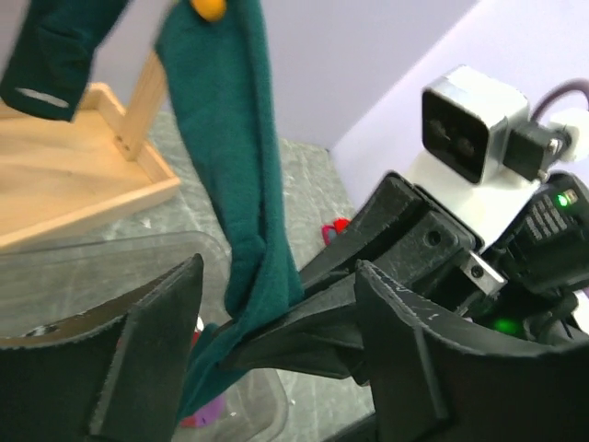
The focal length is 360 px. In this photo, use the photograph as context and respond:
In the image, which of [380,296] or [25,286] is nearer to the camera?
[380,296]

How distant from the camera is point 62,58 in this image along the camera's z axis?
0.383 m

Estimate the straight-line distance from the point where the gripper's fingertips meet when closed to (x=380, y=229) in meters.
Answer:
0.058

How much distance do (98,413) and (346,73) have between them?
3.041 feet

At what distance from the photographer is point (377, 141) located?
3.383 ft

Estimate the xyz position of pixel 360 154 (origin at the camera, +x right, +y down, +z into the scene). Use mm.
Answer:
(201, -207, 1079)

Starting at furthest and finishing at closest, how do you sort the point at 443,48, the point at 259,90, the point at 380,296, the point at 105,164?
1. the point at 443,48
2. the point at 105,164
3. the point at 259,90
4. the point at 380,296

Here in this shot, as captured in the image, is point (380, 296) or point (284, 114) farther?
point (284, 114)

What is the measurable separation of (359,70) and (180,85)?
0.832 m

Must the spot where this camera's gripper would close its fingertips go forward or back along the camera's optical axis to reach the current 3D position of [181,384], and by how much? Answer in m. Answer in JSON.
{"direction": "back", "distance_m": 0.027}

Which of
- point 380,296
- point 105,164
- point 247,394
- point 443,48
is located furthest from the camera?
point 443,48

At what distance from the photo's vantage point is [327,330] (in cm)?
17.2

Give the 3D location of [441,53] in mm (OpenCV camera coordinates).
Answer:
(370, -424, 893)

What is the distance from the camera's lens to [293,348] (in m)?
0.175

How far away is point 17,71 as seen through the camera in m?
0.386

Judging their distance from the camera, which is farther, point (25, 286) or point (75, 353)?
point (25, 286)

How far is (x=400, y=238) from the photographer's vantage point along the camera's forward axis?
7.06 inches

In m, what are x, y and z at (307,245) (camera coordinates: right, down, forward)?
(0.034, 0.051, 0.834)

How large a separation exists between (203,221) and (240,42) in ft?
1.864

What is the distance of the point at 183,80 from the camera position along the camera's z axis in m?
0.156

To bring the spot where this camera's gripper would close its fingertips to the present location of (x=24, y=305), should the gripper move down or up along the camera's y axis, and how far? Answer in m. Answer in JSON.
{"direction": "down", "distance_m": 0.085}

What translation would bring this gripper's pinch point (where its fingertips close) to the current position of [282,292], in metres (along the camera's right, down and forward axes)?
(0.001, 0.012, 0.007)

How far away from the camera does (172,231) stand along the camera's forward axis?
634 millimetres

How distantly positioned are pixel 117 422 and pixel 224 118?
11.2 centimetres

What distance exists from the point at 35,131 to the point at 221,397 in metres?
0.509

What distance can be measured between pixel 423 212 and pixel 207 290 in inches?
19.63

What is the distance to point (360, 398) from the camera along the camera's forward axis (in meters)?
0.688
